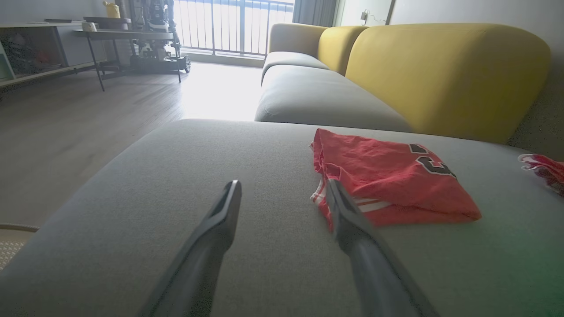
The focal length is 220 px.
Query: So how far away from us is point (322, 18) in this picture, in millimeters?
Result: About 3038 mm
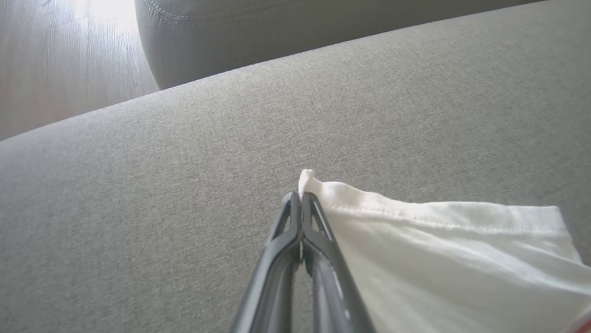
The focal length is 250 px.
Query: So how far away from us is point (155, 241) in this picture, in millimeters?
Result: About 133 mm
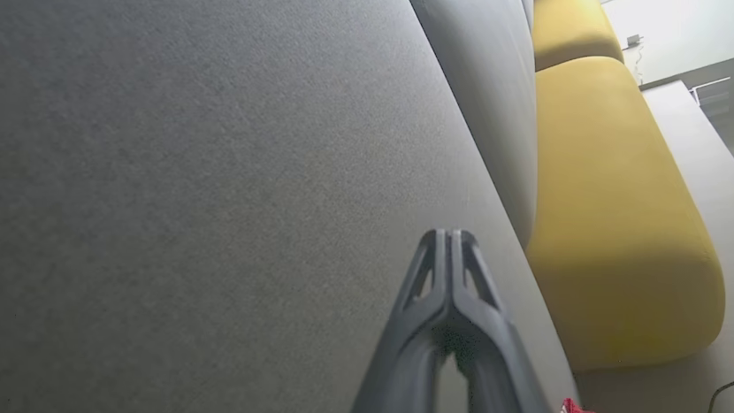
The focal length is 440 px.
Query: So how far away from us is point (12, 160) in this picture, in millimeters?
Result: About 131 mm
